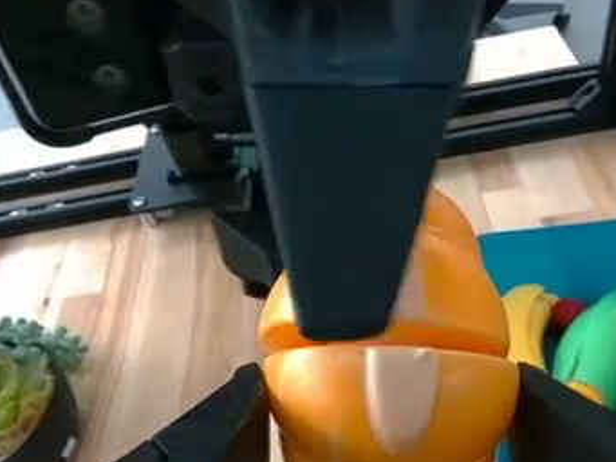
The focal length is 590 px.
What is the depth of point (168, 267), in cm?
48.3
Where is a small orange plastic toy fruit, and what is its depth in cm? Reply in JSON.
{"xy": [391, 401], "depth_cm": 8.5}
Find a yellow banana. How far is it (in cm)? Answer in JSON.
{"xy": [528, 302], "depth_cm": 36.6}
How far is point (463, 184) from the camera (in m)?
0.49
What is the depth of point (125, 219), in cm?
53.2
